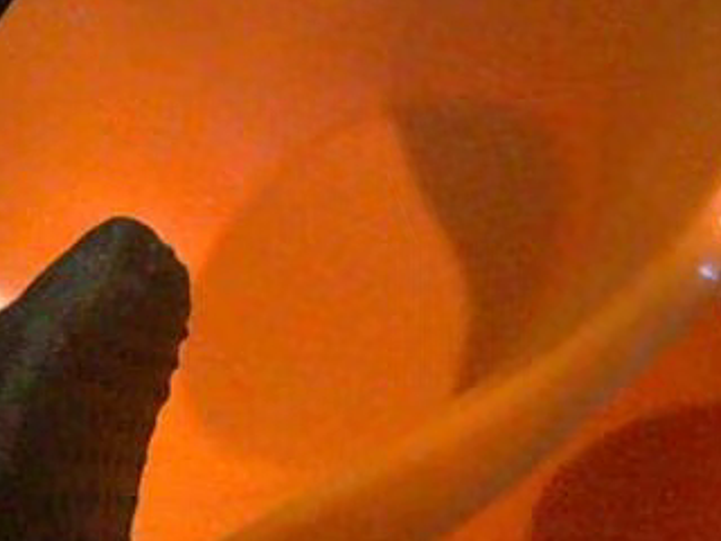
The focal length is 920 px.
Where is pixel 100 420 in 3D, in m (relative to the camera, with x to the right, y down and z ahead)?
(-0.023, 0.013, 0.082)

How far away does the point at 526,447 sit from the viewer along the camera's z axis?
2.78 inches

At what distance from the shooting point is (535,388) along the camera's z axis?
0.070m

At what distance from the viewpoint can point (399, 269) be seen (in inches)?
6.41

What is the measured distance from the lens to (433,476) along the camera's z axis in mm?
70

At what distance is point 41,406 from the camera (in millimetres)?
71

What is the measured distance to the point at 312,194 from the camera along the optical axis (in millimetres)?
188

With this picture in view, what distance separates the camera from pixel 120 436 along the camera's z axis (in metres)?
0.087

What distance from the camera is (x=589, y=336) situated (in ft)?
0.234

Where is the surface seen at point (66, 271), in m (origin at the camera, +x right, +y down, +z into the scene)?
(-0.029, 0.000, 0.090)

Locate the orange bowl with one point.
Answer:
(433,185)
